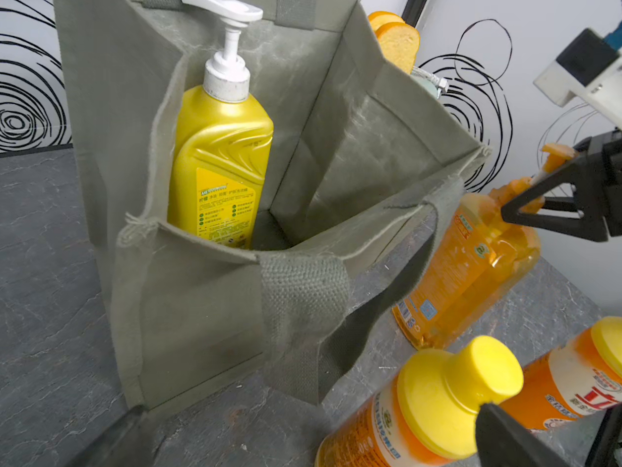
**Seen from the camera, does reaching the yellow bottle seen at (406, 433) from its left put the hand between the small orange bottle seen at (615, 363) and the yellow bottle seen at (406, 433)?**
No

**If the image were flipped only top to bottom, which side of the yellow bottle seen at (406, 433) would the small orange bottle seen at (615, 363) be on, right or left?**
Right

